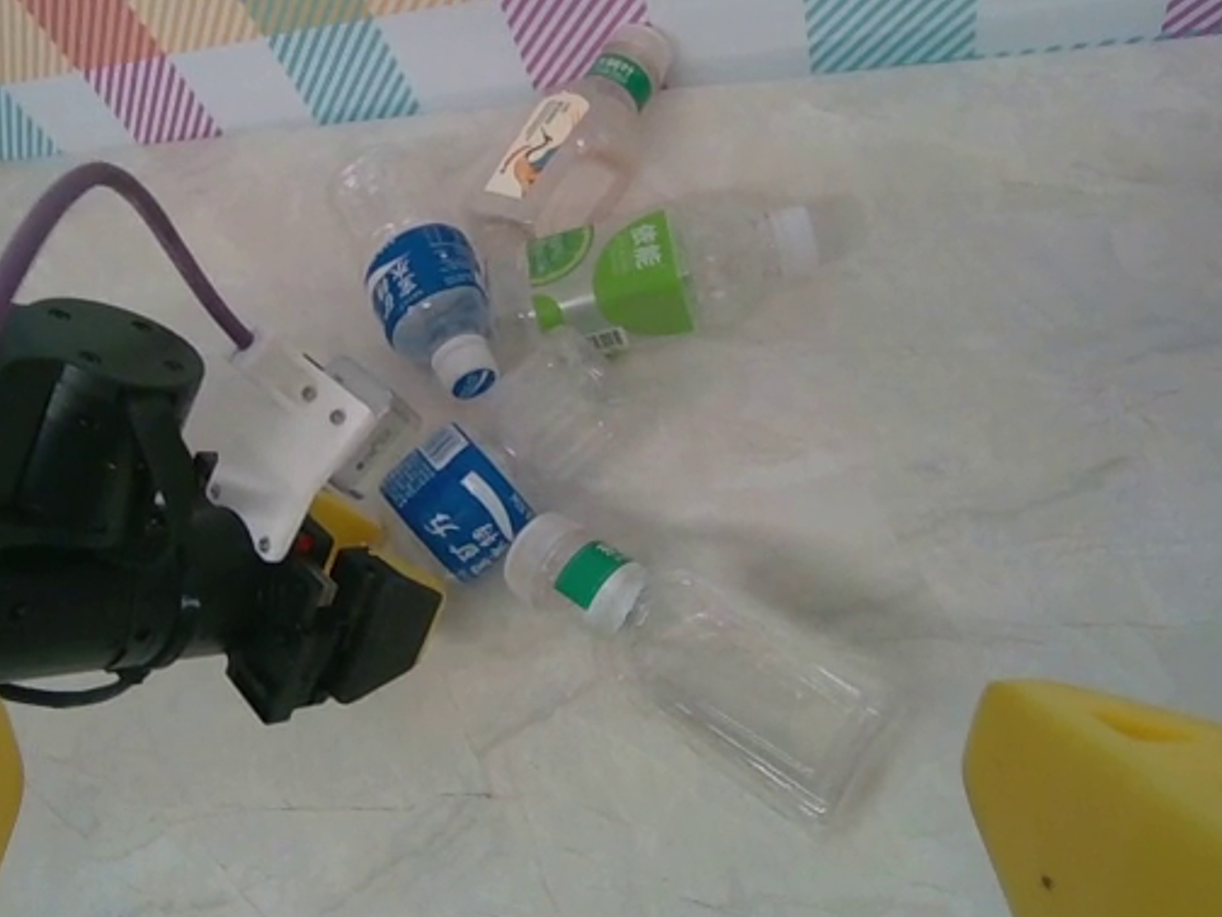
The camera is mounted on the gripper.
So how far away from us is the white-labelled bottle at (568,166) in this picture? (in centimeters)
approximately 52 cm
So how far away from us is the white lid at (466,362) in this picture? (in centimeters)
approximately 49 cm
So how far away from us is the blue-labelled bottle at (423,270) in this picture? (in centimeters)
approximately 50 cm
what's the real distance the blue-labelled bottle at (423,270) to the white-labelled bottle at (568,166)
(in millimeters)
approximately 101 mm
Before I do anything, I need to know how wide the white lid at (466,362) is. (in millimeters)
approximately 30 mm
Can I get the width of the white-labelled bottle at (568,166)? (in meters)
approximately 0.07 m
